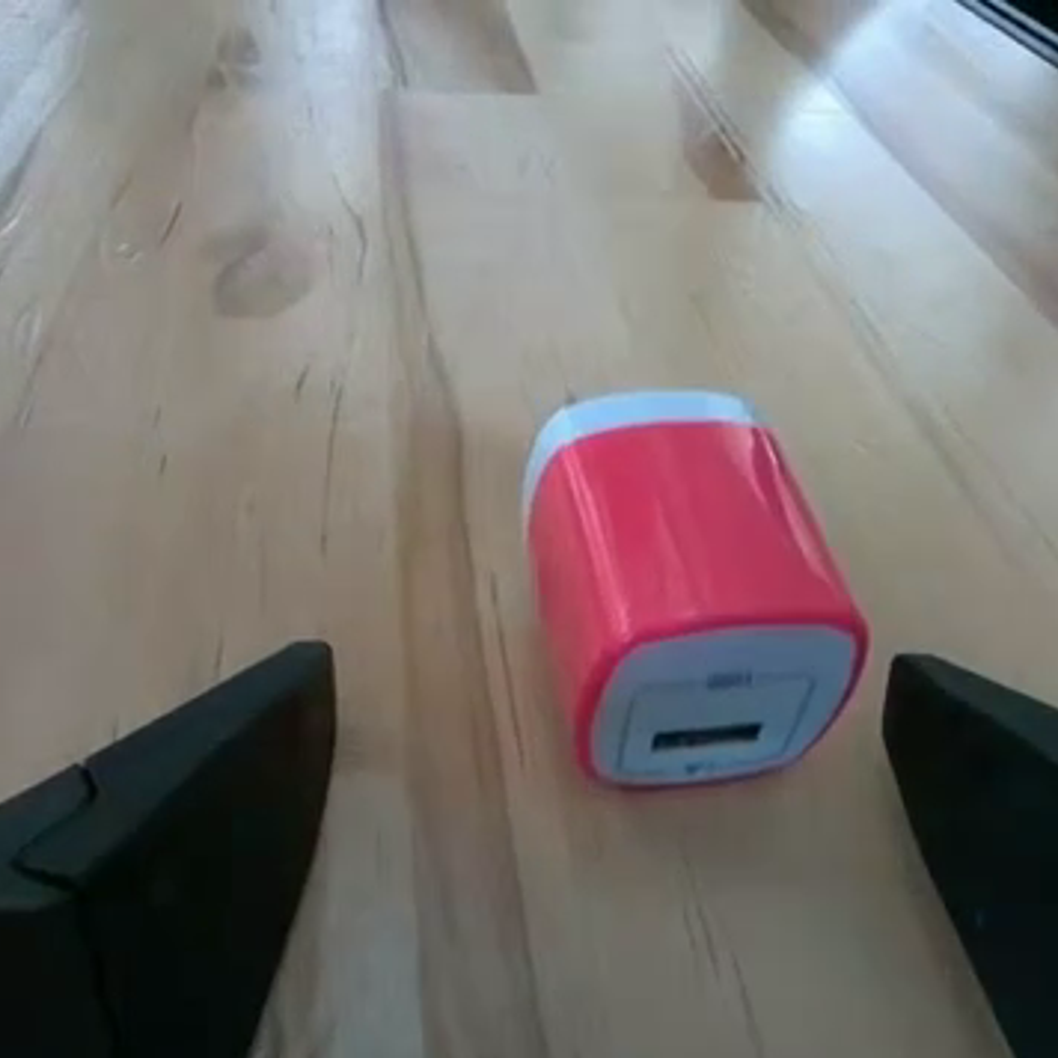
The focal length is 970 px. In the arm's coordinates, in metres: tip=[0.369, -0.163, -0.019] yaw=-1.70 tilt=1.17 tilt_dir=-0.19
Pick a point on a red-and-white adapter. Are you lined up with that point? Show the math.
Red-and-white adapter: pixel (690, 595)
Where the gripper would land, going straight down: (612, 710)
Error right in the picture: about 0.002 m
Error up in the picture: about -0.008 m (measured parallel to the ground, though from here the point appears above the landing spot)
Picture right, in the arm's axes = (cos(yaw), sin(yaw)) = (cos(-1.70), sin(-1.70)) = (-0.129, -0.992)
Picture up, in the arm's axes = (-sin(yaw), cos(yaw)) = (0.992, -0.129)
Move = error right * picture right + error up * picture up = 0.002 * (-0.129, -0.992) + (-0.008) * (0.992, -0.129) = (-0.008, -0.001) m
Goal = tip + move = (0.369, -0.163) + (-0.008, -0.001) = (0.361, -0.164) m
Length of the move = sqrt((-0.008)^2 + (-0.001)^2) = 0.008 m
Lined up (within 0.02 m)? 0.008 < 0.02, so yes
